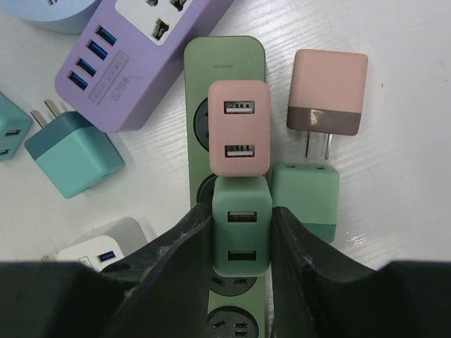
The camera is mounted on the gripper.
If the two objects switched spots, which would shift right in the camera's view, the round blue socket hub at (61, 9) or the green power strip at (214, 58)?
The round blue socket hub
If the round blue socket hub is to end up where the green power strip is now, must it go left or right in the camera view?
Right
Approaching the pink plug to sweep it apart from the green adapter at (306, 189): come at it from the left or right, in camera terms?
Right
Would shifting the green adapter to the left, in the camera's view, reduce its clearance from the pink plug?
Yes
